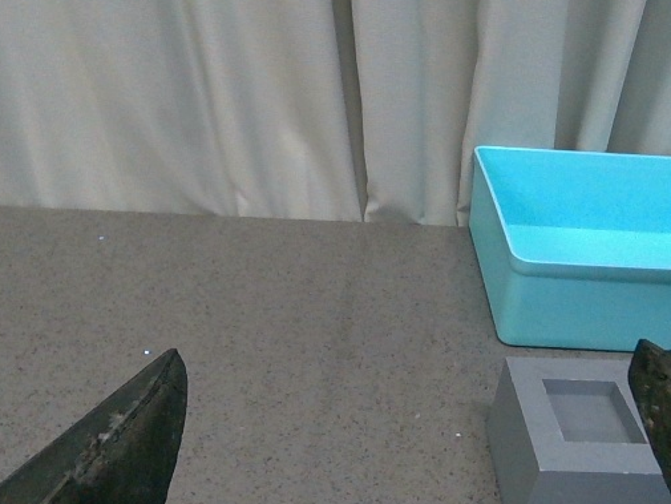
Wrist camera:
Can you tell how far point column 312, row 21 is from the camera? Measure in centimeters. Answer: It's about 54 cm away.
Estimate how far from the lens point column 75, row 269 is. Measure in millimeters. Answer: Looks like 585 mm.
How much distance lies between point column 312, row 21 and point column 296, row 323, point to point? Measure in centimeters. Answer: About 31 cm apart.
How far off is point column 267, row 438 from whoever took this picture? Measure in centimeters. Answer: Maybe 40 cm.
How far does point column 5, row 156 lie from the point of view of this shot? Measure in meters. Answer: 0.66 m, roughly.
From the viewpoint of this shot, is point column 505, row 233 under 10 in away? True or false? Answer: False.
